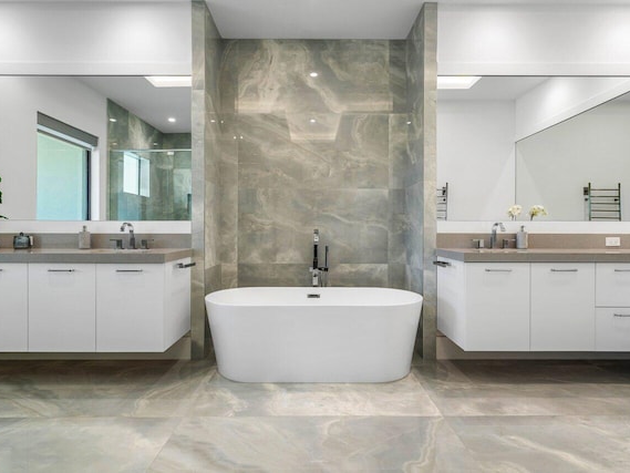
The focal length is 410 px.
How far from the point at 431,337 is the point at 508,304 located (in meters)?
0.75

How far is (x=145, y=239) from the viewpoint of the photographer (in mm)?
3387

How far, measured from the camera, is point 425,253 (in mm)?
3310

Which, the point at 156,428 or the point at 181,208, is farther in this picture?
the point at 181,208

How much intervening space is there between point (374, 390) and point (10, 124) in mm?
3531

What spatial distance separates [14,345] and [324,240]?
2.46m

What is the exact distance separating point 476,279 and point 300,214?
1726 mm

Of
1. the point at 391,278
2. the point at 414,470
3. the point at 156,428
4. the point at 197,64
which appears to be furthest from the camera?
the point at 391,278

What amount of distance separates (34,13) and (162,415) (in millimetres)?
3281

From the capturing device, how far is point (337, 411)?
238 centimetres

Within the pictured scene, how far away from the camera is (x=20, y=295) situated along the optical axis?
8.97ft

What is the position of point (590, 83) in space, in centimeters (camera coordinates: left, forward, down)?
(-230, 337, -127)

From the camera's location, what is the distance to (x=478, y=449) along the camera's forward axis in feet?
6.45

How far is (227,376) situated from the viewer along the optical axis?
289 centimetres

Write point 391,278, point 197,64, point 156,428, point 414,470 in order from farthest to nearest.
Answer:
point 391,278 → point 197,64 → point 156,428 → point 414,470

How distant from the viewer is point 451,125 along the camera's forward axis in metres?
3.41

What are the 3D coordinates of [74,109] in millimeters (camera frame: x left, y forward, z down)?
(1970, 3403, -1045)

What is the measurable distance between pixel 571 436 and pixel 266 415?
1611 mm

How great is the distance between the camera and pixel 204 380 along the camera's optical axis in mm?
2887

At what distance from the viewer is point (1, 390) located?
2719 millimetres

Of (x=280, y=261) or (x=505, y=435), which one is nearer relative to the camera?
(x=505, y=435)

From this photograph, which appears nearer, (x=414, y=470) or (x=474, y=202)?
(x=414, y=470)

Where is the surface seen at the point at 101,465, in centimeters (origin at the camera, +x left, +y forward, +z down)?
(96, 185, 103)
